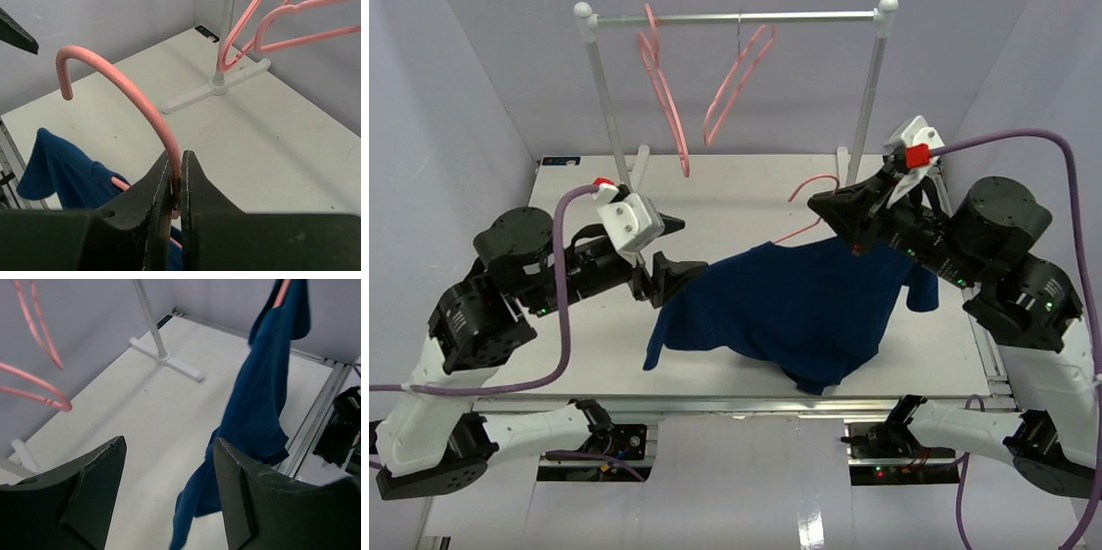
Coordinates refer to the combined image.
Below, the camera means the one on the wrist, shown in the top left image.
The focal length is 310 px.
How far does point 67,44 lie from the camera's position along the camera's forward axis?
2.788ft

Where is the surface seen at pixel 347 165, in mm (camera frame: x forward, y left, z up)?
(721, -402, -71)

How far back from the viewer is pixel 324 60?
0.759m

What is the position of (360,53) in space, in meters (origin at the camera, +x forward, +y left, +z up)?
(0.672, -0.410, 0.187)

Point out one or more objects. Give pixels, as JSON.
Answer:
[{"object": "hanger", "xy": [123, 83]}]

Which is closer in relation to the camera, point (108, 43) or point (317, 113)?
point (317, 113)

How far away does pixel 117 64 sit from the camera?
3.139 feet

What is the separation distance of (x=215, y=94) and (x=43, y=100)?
48.0 centimetres

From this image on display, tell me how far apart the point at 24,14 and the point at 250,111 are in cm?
61.5

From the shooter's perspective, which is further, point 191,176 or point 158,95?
point 158,95

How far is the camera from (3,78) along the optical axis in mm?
802

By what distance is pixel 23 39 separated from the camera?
0.781 feet

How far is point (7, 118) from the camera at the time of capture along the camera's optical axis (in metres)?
0.827

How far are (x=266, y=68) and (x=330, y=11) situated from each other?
262 millimetres

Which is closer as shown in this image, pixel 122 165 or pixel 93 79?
pixel 122 165

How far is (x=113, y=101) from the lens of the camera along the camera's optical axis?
0.857 meters

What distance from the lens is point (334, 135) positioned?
77.4cm

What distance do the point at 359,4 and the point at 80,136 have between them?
2.321ft
